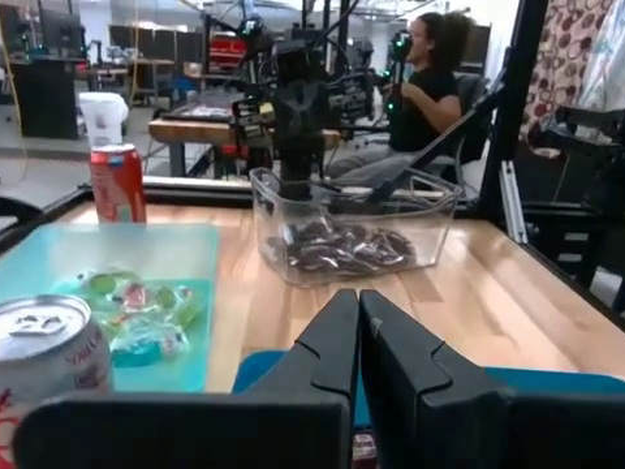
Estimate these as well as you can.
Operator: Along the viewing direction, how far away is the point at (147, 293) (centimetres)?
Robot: 44.7 cm
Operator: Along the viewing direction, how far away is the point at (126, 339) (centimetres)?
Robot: 36.5 cm
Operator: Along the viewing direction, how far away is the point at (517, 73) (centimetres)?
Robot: 68.7 cm
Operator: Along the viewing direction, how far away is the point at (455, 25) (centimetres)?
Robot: 196.8 cm
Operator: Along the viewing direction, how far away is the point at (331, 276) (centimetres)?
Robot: 51.9 cm
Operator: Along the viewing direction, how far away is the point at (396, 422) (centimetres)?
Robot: 7.2 cm
